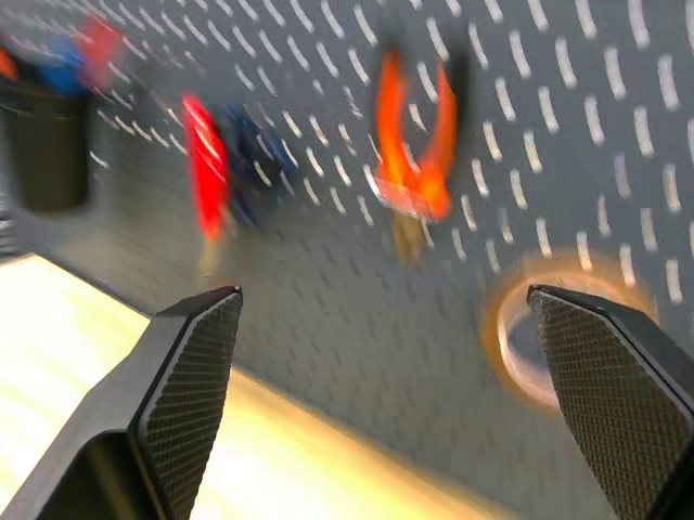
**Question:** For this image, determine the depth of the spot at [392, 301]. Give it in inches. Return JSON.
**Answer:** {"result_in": 12.1}

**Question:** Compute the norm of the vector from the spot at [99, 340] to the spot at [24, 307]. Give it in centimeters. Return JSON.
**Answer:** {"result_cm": 11.3}

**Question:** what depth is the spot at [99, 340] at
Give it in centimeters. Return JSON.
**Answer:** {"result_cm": 45.7}

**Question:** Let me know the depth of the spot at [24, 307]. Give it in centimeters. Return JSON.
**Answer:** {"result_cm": 48.7}

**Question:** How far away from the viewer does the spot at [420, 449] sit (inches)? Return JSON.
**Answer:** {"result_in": 14.2}

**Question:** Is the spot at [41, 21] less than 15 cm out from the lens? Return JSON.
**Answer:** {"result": false}

